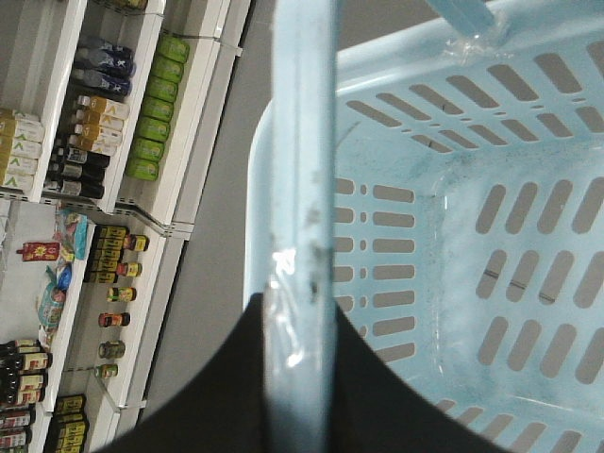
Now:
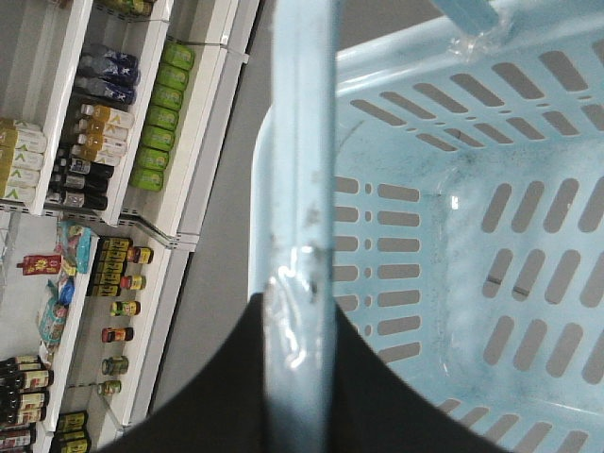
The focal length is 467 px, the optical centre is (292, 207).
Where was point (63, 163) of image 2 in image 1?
[61, 153]
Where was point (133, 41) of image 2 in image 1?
[129, 33]
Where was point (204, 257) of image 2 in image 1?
[198, 245]
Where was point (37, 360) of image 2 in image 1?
[36, 344]
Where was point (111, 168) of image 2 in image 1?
[108, 158]
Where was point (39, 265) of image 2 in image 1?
[38, 252]
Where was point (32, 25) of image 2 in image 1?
[31, 18]
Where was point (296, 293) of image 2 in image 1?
moved
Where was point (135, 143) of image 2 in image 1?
[130, 134]
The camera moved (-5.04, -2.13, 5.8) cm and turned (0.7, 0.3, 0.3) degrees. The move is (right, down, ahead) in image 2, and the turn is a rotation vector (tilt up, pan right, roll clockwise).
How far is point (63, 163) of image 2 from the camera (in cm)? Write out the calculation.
Same point in image 1: (61, 153)
Lens distortion: small
Corrected for the turn = (61, 153) rotated by (-0.7, -0.3, -0.3) degrees = (58, 160)
Parallax in x = 58 − 63 = -5 px, too small to triangulate
Depth ≈ 188.5 cm
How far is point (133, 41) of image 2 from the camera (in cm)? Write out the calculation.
Same point in image 1: (129, 33)
Lens distortion: small
Corrected for the turn = (129, 33) rotated by (-0.7, -0.3, -0.3) degrees = (126, 40)
Parallax in x = 126 − 133 = -7 px, too small to triangulate
Depth ≈ 204.0 cm
